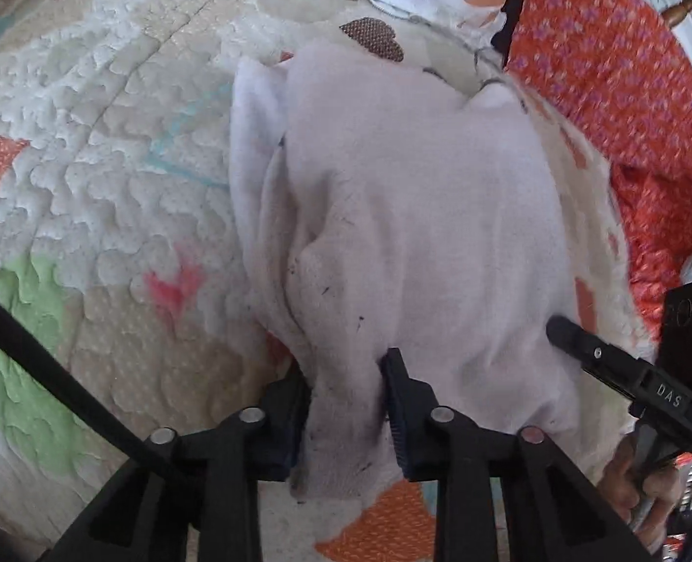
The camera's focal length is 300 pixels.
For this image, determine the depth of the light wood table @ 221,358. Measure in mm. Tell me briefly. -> I don't see a light wood table.
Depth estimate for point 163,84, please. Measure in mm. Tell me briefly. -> That's 138 millimetres.
